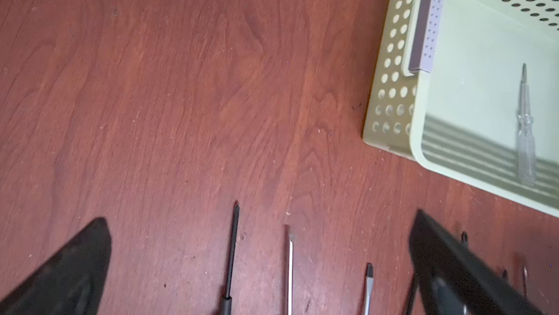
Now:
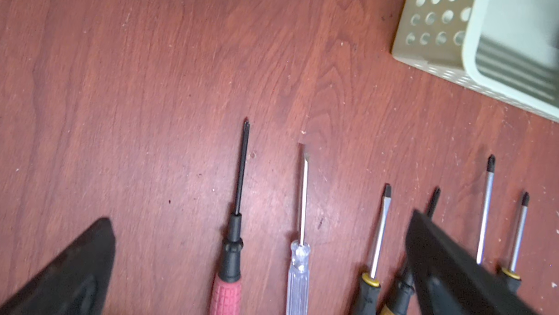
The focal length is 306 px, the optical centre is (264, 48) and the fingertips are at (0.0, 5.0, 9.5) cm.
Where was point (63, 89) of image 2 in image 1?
[78, 178]
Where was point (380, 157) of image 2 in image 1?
[360, 236]
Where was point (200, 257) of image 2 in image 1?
out of view
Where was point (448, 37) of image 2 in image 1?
[402, 127]
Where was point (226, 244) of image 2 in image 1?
out of view
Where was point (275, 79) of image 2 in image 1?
[261, 164]
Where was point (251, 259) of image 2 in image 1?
out of view
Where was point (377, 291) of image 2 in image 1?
out of view
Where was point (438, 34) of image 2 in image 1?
[395, 125]
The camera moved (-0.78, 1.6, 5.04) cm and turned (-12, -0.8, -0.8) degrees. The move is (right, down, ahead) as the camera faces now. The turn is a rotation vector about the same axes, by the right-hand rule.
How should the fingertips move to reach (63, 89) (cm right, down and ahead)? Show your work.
Same point in image 1: (78, 178)
Lens distortion: small
Without the rotation = (78, 178) rotated by (12, 0.8, 0.8) degrees = (94, 105)
Shift in x = 94 - 63 = 31 px
Pixels from centre = 94 - 264 = -170 px
Depth = (focal length * move right - pixels from centre * move ahead) / shift = (306 * (-0.78) - (-170) * 5.04) / 31 = (-238.68 - (-856.8)) / 31 = 618.12 / 31 = 19.9 cm
Right of the camera ~ -13.1 cm
Down from the camera ~ 2.5 cm
From the fingertips = (right, down, depth) - fingertips = (-13.1, 2.5, 19.9) - (0.0, 5.0, 9.5) = (-13.1, -2.5, 10.4) cm
If I closed now, would that point be between the fingertips? no
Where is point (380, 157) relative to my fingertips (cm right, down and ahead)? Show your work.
Same point in image 1: (360, 236)
Lens distortion: small, but non-square pixels can throw off triangulation
Depth by eye ~ 26.6 cm
Right of the camera ~ 10.1 cm
Down from the camera ~ 8.9 cm
From the fingertips = (right, down, depth) - fingertips = (10.1, 8.9, 26.6) - (0.0, 5.0, 9.5) = (10.1, 3.9, 17.1) cm
If I closed now, would that point be between the fingertips? no
